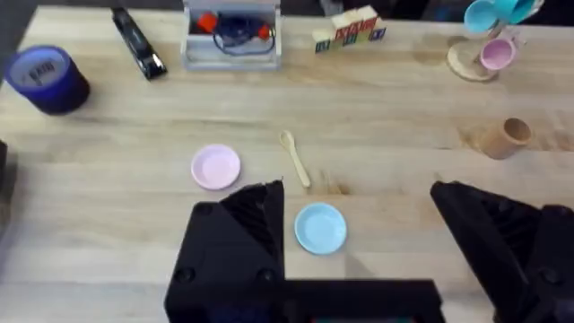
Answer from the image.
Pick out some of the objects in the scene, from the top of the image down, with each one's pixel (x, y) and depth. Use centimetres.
wooden letter block: [369, 16]; 63.0 cm
wooden letter block: [352, 17]; 62.7 cm
wooden letter block: [342, 24]; 61.6 cm
wooden letter block: [378, 31]; 66.5 cm
dark blue cable: [234, 31]; 61.2 cm
wooden letter block: [322, 38]; 63.9 cm
wooden letter block: [351, 39]; 66.0 cm
pink cup: [497, 54]; 59.8 cm
black stapler: [144, 55]; 58.5 cm
blue candle jar: [46, 75]; 52.8 cm
wooden cup: [505, 138]; 52.9 cm
wooden spoon: [287, 140]; 57.2 cm
pink plate: [214, 167]; 54.0 cm
light blue plate: [320, 228]; 50.5 cm

